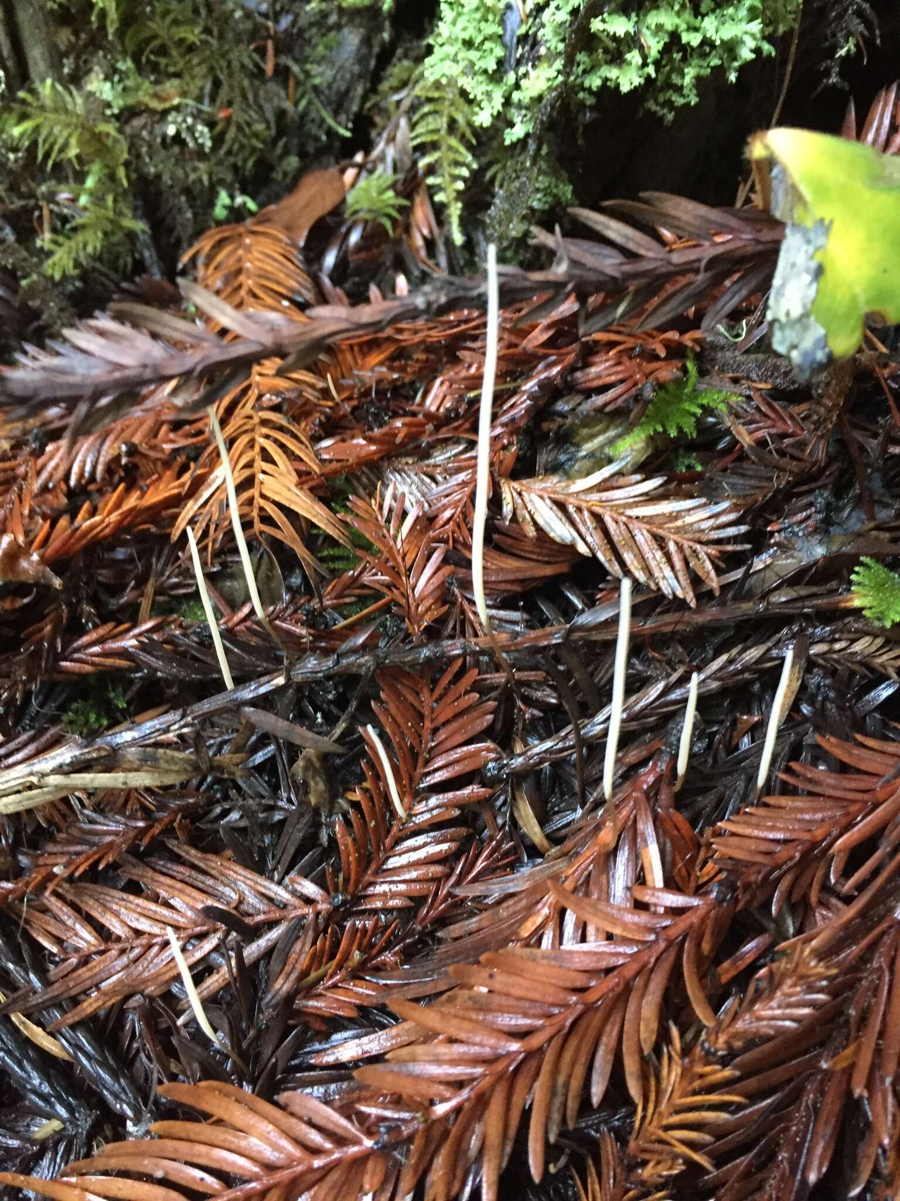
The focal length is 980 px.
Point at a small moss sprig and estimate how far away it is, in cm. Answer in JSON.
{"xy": [675, 410], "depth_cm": 17.2}
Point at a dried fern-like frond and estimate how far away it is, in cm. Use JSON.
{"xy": [629, 525], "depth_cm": 16.5}
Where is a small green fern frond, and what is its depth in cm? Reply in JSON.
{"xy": [444, 144], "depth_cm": 19.9}
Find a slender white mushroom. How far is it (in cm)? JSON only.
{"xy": [486, 452], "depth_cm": 13.7}
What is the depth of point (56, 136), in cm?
20.7
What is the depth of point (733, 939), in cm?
14.7
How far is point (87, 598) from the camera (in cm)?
18.2
